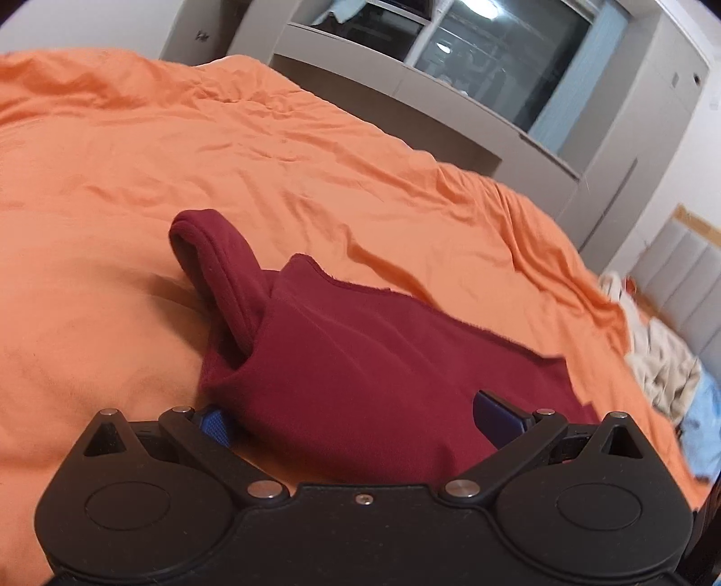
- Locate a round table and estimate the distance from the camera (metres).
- No round table in view, so I can't say.
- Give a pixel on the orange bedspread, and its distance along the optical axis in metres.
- (225,158), 0.5 m
